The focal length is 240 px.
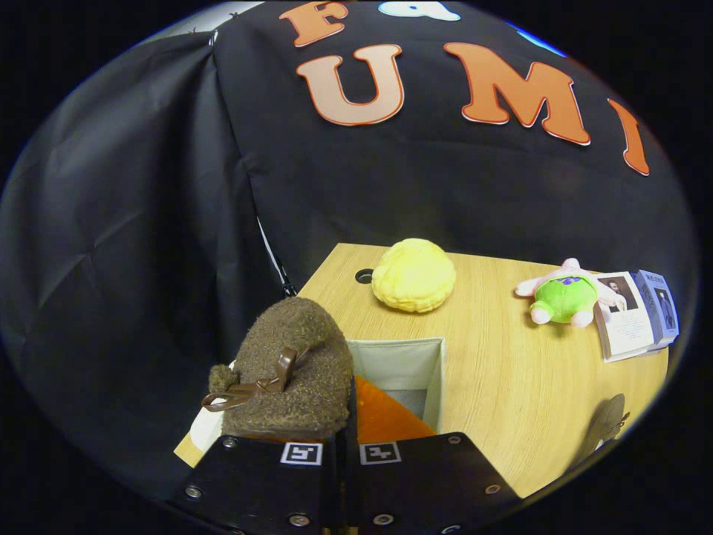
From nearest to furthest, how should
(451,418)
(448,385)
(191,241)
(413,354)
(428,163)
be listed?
(413,354), (451,418), (448,385), (428,163), (191,241)

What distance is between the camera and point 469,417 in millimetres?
267

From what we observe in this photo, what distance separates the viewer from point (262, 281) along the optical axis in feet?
2.939

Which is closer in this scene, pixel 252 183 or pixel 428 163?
pixel 428 163

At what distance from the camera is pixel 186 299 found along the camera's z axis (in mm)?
643

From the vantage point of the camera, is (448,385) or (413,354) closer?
(413,354)

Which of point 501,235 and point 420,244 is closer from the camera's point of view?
point 420,244

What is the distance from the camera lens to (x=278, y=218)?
881mm

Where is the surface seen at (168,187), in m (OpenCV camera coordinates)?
(-0.552, -0.284, 0.529)

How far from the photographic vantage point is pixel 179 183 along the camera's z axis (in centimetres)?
55.8

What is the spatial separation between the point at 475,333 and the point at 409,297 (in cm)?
15.2

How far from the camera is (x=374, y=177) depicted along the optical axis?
2.118 feet

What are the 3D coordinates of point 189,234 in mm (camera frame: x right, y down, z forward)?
(-523, -127, 634)

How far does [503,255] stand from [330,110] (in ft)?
2.234

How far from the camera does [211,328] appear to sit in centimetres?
73.7

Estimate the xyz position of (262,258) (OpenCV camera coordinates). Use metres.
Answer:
(-0.357, -0.040, 0.880)

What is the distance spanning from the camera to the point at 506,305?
434mm

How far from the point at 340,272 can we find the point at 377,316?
0.600ft

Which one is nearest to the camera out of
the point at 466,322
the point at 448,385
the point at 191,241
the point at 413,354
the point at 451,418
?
the point at 413,354

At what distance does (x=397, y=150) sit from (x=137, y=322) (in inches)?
36.28

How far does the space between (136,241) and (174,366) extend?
490mm

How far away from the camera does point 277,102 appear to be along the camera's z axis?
22.35 inches

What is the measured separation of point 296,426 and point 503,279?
56.2cm
